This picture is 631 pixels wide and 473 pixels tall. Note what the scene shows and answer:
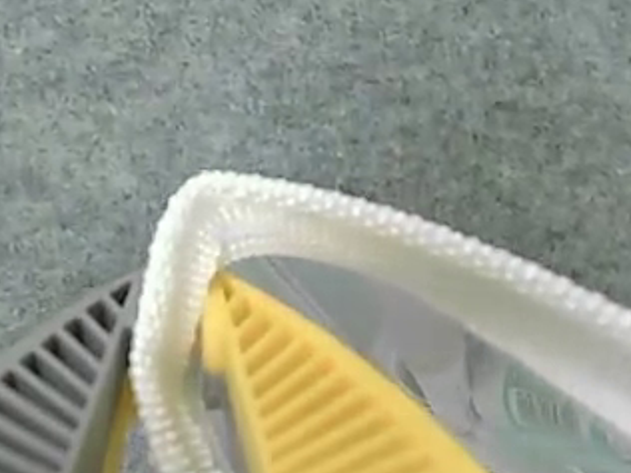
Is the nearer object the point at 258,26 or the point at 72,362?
the point at 72,362

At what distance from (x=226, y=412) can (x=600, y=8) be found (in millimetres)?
237

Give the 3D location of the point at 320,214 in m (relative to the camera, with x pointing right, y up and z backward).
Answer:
(0.001, 0.003, -0.139)

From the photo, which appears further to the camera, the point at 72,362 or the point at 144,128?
the point at 144,128

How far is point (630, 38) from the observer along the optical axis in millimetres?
304

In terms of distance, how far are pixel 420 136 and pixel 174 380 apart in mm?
177

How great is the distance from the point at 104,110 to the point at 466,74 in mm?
113

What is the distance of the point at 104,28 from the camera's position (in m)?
0.264

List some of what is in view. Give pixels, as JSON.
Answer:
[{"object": "pouch", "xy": [562, 450]}]

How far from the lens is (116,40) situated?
0.866 ft

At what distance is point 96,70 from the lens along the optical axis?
261 millimetres

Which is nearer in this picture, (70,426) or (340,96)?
(70,426)

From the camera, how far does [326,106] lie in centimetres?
27.6

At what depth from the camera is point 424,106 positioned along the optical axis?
0.284 metres

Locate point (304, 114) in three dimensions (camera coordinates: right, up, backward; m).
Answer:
(-0.003, 0.037, -0.275)

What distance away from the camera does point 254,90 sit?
0.272 metres

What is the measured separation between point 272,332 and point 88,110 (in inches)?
6.34

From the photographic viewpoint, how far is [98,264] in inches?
10.01
